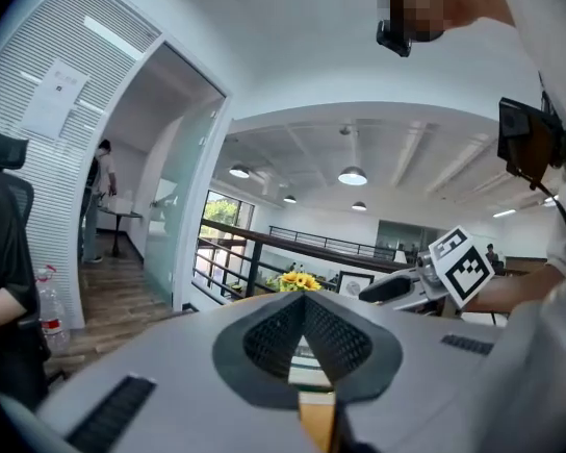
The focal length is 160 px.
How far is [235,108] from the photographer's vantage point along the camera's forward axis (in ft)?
4.576

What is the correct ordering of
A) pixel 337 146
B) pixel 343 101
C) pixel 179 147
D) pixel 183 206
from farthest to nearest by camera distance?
pixel 337 146 → pixel 179 147 → pixel 183 206 → pixel 343 101

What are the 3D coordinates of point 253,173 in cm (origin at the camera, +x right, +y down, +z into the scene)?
(-88.2, -153.3, 440.5)

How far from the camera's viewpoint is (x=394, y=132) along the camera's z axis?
2.356m

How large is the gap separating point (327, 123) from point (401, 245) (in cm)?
499.7

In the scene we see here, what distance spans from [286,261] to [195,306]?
5.267 m

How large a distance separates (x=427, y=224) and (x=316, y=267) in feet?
14.145

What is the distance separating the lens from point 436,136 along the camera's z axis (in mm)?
2031

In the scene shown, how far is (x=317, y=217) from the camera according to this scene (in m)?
5.892

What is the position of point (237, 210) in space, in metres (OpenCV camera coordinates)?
(-1.698, -0.572, 5.801)

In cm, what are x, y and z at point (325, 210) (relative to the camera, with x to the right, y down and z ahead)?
(160.0, -59.1, 579.8)

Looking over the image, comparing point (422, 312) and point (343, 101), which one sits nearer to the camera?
point (422, 312)

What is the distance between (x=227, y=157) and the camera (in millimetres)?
4239

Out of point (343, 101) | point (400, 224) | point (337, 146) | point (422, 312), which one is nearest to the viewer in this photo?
point (422, 312)

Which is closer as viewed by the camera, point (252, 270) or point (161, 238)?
point (252, 270)

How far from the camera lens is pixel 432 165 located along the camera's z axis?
293.2 cm

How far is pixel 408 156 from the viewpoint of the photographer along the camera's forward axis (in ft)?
9.178

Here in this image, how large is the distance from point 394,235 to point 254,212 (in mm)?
5456

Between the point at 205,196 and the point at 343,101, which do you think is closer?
the point at 343,101

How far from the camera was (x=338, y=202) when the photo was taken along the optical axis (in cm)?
544.0

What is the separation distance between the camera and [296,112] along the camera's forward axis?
45.50 inches

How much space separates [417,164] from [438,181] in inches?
43.69

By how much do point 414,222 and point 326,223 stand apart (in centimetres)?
323.6
